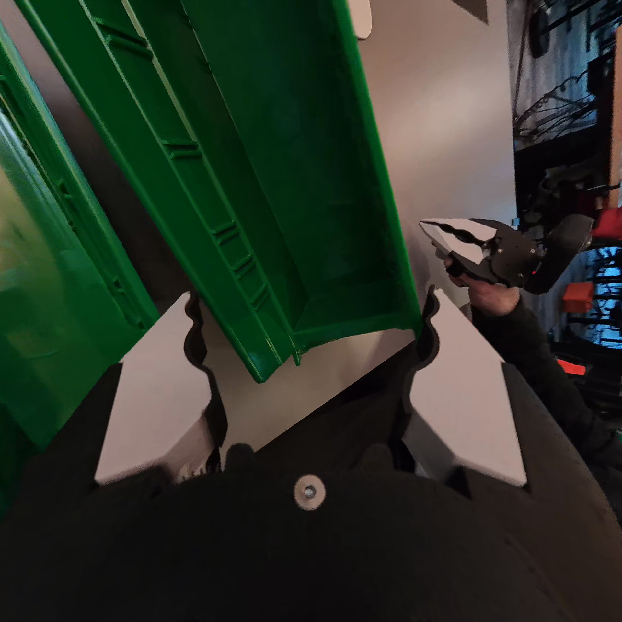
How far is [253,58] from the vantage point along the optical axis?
15.5 cm

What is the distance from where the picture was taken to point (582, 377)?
1.53m

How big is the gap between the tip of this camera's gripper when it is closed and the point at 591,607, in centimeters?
13.4

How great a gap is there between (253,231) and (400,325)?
117 millimetres

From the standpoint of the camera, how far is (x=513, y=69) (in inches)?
93.13

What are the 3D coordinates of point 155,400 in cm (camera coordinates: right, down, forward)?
(-4.2, 2.4, 7.1)

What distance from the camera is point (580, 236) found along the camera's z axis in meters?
0.27

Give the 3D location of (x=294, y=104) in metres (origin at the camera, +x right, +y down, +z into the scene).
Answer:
(-0.010, -0.127, 0.161)

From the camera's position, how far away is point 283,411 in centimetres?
31.4

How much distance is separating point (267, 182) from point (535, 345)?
0.49 m

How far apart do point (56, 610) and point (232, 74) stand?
22.8cm

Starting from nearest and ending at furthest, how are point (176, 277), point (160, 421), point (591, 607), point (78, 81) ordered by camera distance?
point (591, 607), point (160, 421), point (78, 81), point (176, 277)

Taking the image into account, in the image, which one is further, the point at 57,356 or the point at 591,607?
the point at 57,356

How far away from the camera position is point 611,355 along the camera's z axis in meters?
2.50

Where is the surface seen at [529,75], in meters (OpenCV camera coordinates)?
(2.191, -2.360, 2.613)

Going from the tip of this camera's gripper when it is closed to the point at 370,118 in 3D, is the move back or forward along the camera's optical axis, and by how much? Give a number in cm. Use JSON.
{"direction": "back", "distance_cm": 4.9}

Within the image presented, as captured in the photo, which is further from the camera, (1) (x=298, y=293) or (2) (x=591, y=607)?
(1) (x=298, y=293)

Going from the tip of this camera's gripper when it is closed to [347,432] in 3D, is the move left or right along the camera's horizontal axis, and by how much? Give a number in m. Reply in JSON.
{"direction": "right", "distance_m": 0.054}

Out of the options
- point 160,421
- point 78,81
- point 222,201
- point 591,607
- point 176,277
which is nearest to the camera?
point 591,607

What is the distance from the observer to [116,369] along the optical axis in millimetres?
81

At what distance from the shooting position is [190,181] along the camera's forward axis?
141mm

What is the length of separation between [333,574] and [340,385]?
336 mm

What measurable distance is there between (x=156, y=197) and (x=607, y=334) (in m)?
6.62

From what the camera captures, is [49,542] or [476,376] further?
[476,376]

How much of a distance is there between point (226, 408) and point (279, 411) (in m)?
0.07

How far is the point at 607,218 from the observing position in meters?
1.62

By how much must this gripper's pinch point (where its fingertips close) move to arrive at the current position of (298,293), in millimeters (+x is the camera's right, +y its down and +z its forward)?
(-11, 1, 66)
